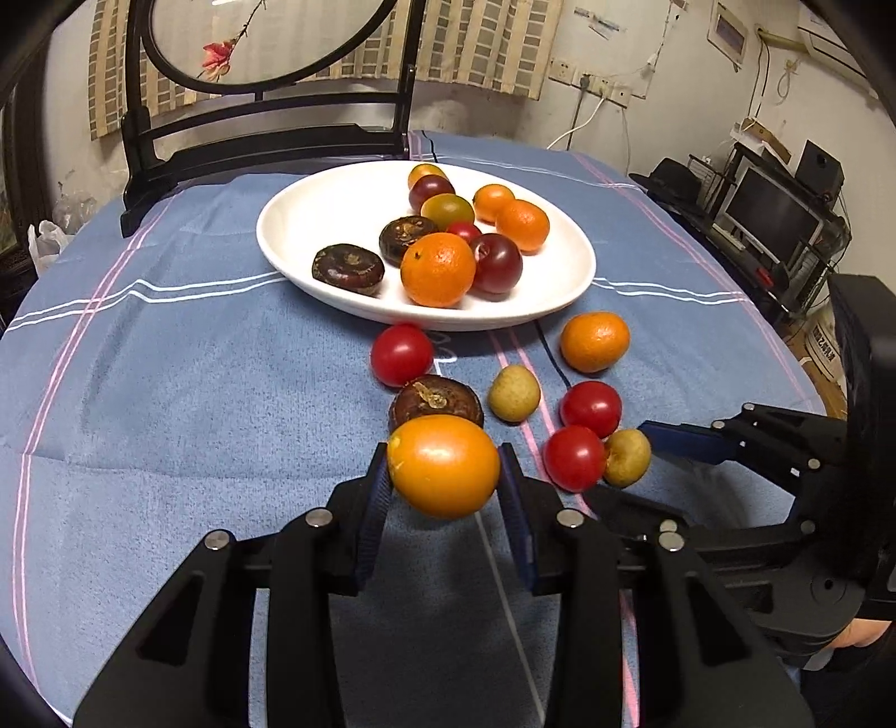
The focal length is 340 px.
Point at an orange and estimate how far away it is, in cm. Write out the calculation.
Position in the image: (443, 461)
Edge pixels: (388, 466), (499, 466)
Size in pixels = 499 - 388 = 111 px
Physical size ~ 3.5 cm
Distance = focal length * physical size / size in pixels = 340 * 3.5 / 111 = 10.7 cm
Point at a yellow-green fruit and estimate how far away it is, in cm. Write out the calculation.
Position in the image: (514, 395)
Edge pixels: (499, 417), (530, 372)
Size in pixels = sqrt((530 - 499)**2 + (417 - 372)**2) = 55 px
Physical size ~ 2.6 cm
Distance = focal length * physical size / size in pixels = 340 * 2.6 / 55 = 16.1 cm
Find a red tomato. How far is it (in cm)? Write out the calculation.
Position in the image: (402, 350)
Edge pixels: (373, 370), (427, 338)
Size in pixels = sqrt((427 - 373)**2 + (370 - 338)**2) = 63 px
Physical size ~ 3.0 cm
Distance = focal length * physical size / size in pixels = 340 * 3.0 / 63 = 16.2 cm
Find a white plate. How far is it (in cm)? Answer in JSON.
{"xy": [346, 203], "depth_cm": 27.8}
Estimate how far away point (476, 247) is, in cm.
19.8
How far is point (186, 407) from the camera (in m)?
0.141
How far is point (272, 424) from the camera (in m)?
0.145
